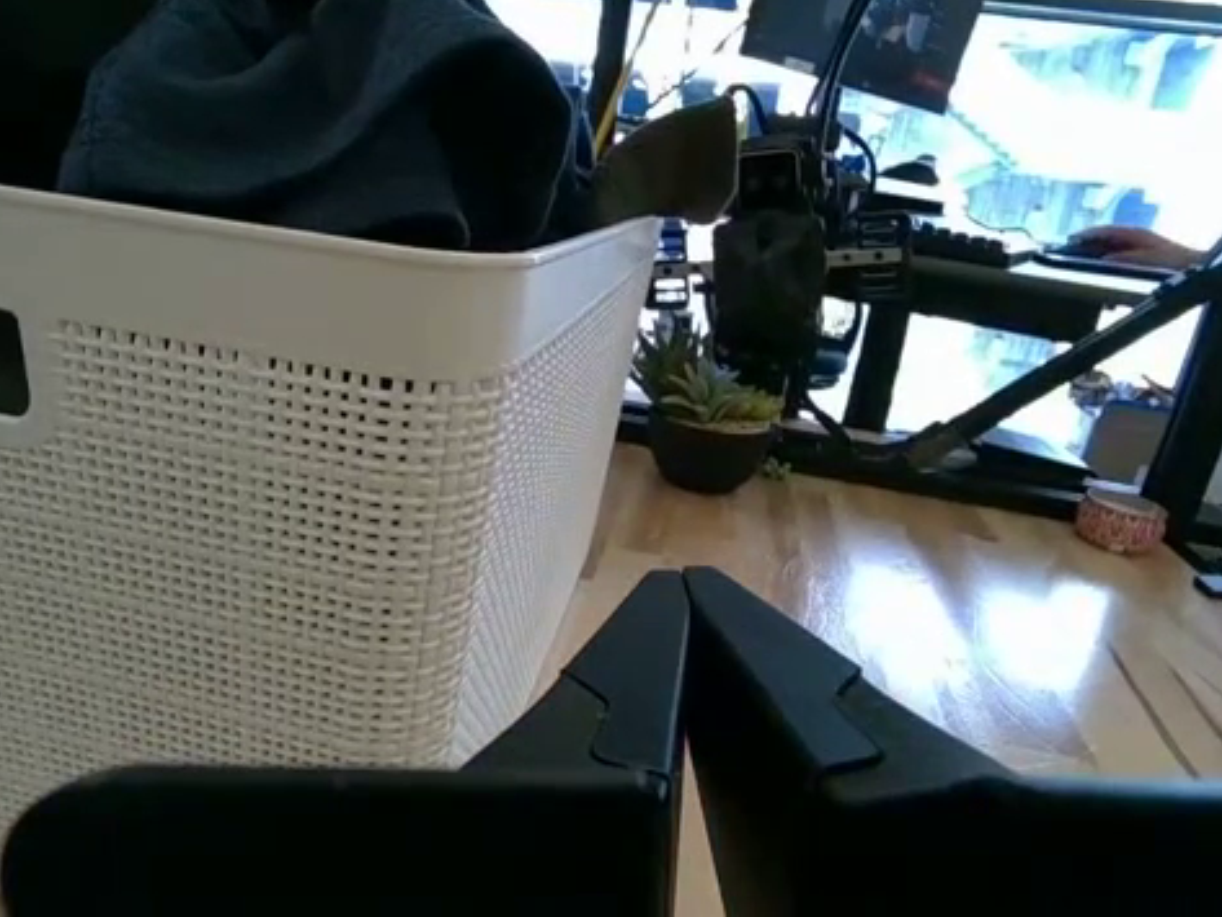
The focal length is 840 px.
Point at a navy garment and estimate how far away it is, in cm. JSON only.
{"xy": [344, 112], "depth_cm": 21.6}
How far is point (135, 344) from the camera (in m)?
0.161
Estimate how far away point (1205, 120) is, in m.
3.109
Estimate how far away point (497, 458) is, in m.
0.180
